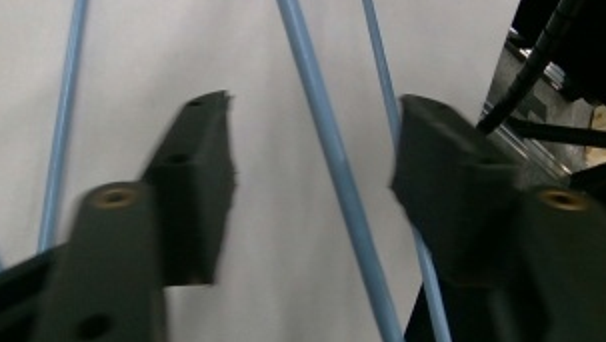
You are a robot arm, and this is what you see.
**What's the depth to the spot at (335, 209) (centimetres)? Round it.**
around 21 centimetres

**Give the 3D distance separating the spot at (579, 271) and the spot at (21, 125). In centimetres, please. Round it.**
around 18 centimetres

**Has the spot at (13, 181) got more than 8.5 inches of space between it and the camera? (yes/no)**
no

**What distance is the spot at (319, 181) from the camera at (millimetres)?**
around 210 millimetres

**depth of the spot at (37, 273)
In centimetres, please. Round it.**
around 7 centimetres

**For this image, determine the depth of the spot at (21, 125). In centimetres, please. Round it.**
around 16 centimetres

